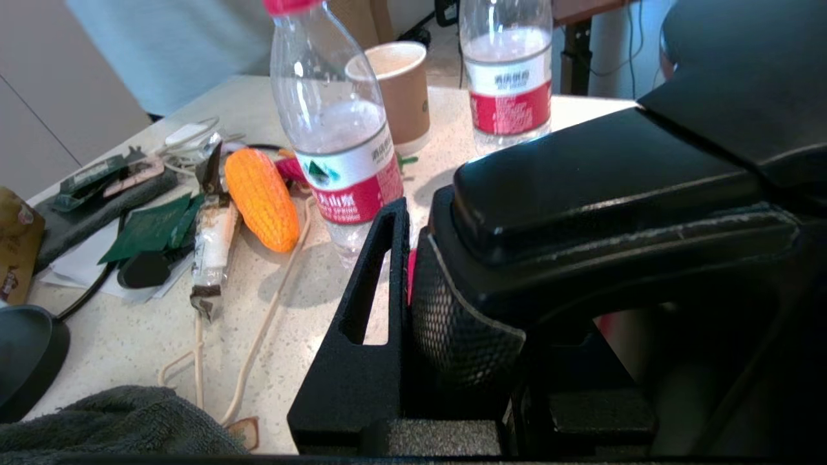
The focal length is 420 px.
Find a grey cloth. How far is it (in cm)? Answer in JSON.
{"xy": [133, 418], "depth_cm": 24.8}
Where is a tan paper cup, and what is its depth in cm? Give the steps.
Pixel: (397, 57)
Endpoints: (392, 42), (425, 144)
Span in the image = sqrt((425 - 392)^2 + (144 - 42)^2) = 107 px
Actual span ≈ 10.8 cm
Depth = focal length * actual span / span in the image = 420 * 10.8 / 107 = 42.4 cm
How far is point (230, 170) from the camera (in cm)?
40.4
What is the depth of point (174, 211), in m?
0.419
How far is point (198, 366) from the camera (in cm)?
29.2
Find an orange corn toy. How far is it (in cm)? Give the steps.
Pixel: (256, 186)
Endpoints: (241, 212), (286, 189)
Span in the image = sqrt((286 - 241)^2 + (212 - 189)^2) = 51 px
Actual span ≈ 4.5 cm
Depth = focal length * actual span / span in the image = 420 * 4.5 / 51 = 37.1 cm
